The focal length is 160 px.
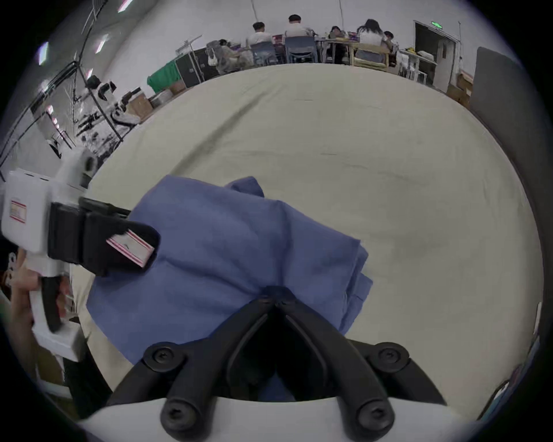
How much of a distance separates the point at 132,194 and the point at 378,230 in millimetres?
405

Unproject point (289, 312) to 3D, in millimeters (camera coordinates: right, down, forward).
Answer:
(7, 47, 76)

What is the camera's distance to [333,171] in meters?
0.17

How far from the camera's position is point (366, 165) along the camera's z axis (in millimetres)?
172

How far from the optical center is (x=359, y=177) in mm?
165

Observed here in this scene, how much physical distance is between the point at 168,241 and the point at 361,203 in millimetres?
199

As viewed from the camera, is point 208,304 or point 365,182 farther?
point 365,182

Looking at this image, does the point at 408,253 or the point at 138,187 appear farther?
the point at 138,187

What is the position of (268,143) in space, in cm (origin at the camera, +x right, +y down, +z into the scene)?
(-1.2, -11.5, 22.4)

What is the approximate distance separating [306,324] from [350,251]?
0.173 ft

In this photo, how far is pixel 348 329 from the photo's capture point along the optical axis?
9.7 centimetres

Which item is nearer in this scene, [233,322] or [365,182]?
[233,322]

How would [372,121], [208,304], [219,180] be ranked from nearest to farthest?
[208,304] → [219,180] → [372,121]

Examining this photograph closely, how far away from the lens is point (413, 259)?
0.360 ft

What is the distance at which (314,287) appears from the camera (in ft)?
0.30

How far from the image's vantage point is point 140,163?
0.31 m

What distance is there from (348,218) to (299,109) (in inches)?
10.07

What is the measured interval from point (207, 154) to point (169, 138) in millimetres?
218

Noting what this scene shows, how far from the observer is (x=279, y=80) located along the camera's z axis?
0.44 metres

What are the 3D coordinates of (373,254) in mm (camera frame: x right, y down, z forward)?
(82, 28, 121)

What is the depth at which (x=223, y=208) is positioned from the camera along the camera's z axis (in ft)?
0.42

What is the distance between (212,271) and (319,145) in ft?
0.65

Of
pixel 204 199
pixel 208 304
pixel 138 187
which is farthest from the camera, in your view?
pixel 138 187
